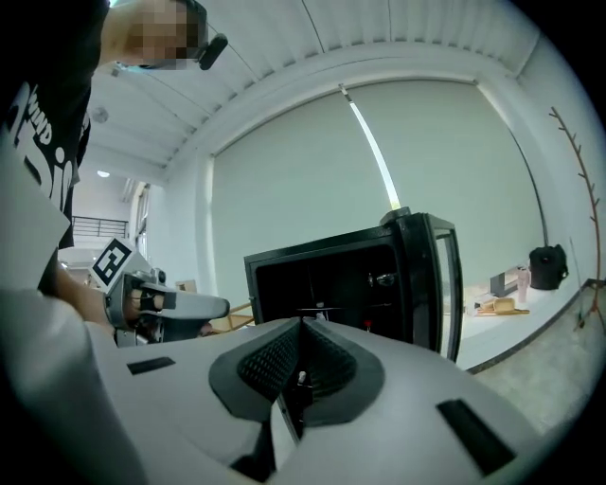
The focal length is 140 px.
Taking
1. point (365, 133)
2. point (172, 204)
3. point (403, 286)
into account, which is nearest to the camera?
point (403, 286)

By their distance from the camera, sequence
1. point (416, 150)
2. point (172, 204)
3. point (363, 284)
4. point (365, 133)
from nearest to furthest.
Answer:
point (363, 284) → point (416, 150) → point (365, 133) → point (172, 204)

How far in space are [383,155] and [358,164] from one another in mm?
203

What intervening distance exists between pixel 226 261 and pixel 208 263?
0.775 ft

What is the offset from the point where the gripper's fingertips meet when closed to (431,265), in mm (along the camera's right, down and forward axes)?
(184, -23, 52)

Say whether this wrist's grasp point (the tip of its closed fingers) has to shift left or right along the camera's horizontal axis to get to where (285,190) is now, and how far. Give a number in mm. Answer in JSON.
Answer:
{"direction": "left", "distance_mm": 144}

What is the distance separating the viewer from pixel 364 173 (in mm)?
949

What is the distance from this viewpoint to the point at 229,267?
1336 mm

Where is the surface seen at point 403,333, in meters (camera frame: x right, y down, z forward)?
(0.187, 0.168, 0.208)

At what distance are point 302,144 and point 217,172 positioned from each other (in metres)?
1.152

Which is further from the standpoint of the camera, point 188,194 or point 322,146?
point 188,194

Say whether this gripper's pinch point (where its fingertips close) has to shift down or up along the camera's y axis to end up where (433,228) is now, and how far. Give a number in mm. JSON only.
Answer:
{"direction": "up", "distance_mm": 74}

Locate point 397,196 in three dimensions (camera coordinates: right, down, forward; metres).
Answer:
(0.646, -0.326, 0.859)

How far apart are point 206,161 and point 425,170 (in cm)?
234.5

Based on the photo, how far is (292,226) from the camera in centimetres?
112.3

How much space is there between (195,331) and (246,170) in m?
1.561

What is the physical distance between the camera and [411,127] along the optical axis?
31.68 inches

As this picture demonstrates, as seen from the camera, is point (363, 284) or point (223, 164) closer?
point (363, 284)

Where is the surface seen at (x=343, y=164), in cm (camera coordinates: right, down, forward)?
(30.8, -61.5, 100.4)

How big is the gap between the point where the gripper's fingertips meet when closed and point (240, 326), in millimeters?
944

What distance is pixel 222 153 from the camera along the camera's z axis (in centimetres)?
155.1

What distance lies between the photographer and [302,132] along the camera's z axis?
1145 mm

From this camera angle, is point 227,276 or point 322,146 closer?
point 322,146

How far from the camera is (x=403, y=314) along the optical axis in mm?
210

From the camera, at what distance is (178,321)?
121 mm

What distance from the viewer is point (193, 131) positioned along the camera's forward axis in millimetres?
1358

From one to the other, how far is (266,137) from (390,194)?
4.363 ft
